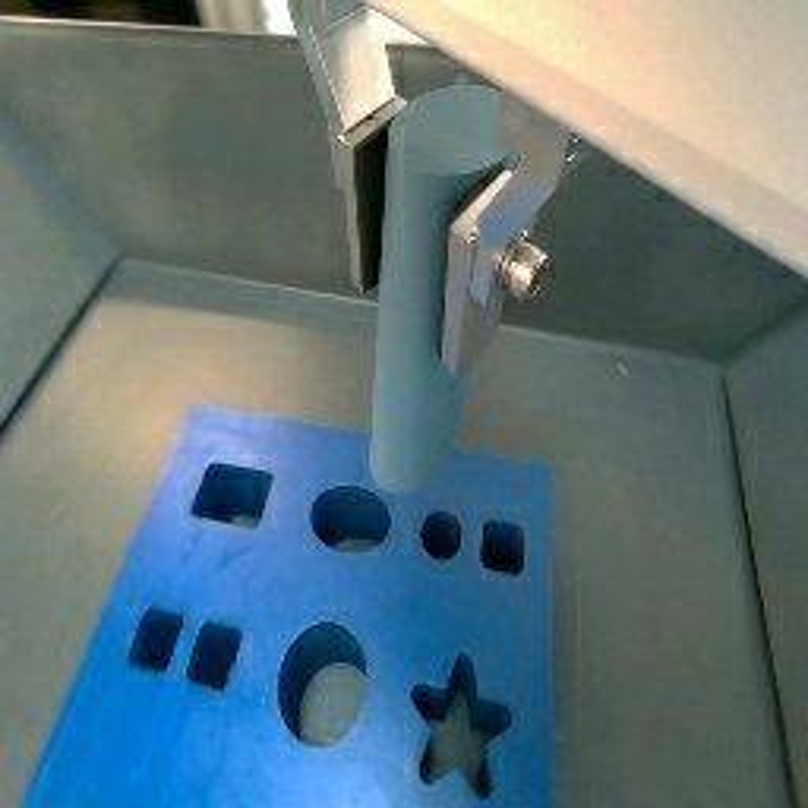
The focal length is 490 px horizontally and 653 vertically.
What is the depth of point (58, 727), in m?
0.228
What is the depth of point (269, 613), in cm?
24.9
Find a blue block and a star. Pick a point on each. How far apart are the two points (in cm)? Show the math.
Blue block: pixel (238, 585), depth ≈ 25.7 cm
Star: pixel (462, 721), depth ≈ 24.6 cm
Difference in the image plane ≈ 12.5 cm
Depth difference = 25.7 − 24.6 = 1.1 cm
Total distance = √(difference in the image plane² + depth difference²) = √(12.5² + 1.1²) = 12.5 cm
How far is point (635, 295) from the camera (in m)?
0.365
